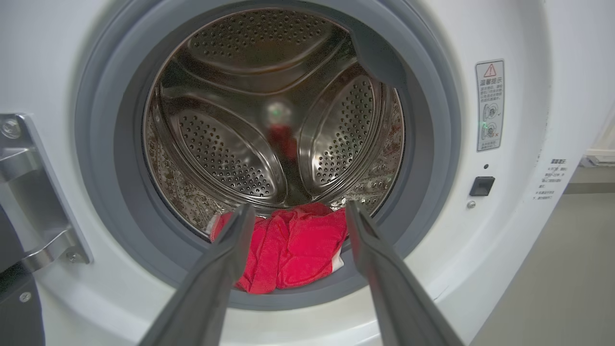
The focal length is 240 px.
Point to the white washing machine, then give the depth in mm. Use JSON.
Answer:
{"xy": [519, 250], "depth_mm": 273}

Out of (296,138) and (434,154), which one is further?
(296,138)

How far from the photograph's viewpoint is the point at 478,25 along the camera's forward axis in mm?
172

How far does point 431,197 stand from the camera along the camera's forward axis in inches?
9.42

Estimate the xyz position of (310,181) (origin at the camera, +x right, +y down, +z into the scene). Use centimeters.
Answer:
(0.6, -1.1, 60.8)

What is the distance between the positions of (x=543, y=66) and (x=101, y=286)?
1.497 ft

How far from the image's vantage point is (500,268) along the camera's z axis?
0.926 ft

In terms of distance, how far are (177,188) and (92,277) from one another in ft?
0.925

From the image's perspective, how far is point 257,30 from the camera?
45.6cm

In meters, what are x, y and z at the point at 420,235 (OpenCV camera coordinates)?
(0.125, 0.055, 0.260)

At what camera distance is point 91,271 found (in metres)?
0.226

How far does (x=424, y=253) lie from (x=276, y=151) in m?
0.391

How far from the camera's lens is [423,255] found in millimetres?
280

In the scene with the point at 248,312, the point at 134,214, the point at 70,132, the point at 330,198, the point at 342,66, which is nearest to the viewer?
the point at 70,132

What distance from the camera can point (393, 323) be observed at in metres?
0.059

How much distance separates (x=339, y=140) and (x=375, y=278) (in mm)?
525

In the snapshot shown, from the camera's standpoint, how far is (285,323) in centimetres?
30.1

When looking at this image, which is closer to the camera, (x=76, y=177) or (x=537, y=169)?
(x=76, y=177)

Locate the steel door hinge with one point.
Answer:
[28,192]
